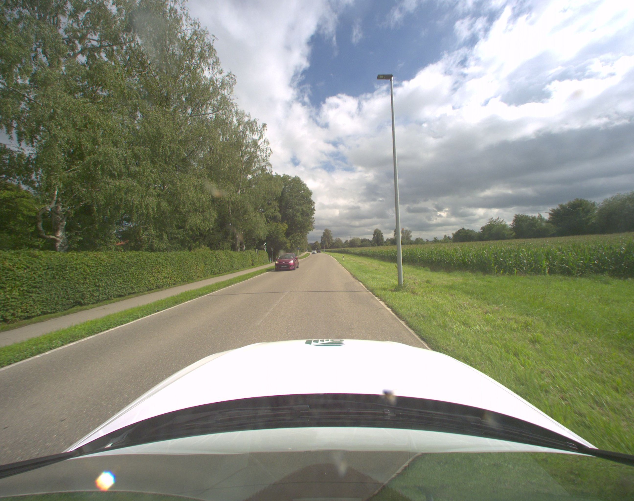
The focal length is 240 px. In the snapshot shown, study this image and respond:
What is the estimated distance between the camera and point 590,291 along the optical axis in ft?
27.6

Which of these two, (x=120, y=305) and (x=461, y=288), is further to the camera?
(x=120, y=305)

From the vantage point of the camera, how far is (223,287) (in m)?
11.2

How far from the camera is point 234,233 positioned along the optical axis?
3515 centimetres

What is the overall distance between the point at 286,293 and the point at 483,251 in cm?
1237

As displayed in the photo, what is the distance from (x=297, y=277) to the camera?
1403 centimetres

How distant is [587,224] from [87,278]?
8577 cm

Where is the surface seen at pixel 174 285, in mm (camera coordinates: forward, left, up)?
(16067, 9981, -2449)

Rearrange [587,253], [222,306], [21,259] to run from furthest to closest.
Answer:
[587,253] → [21,259] → [222,306]

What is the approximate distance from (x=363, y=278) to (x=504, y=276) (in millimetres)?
7109

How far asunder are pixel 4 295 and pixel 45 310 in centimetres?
142

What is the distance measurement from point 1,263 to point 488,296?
608 inches

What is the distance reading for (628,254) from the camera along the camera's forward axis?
12646 millimetres

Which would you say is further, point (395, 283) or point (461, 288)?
point (395, 283)

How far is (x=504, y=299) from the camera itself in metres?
6.69

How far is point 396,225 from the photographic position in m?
8.76

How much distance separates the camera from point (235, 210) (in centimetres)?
3257

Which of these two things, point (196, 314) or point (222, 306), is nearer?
point (196, 314)

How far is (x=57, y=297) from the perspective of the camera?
919 centimetres

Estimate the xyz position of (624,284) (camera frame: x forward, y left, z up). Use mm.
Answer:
(10327, -13173, -1522)

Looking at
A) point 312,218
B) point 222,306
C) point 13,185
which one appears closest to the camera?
point 222,306

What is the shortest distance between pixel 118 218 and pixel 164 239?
324cm

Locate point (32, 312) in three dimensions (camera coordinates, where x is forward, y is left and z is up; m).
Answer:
(8.36, 10.19, -2.20)
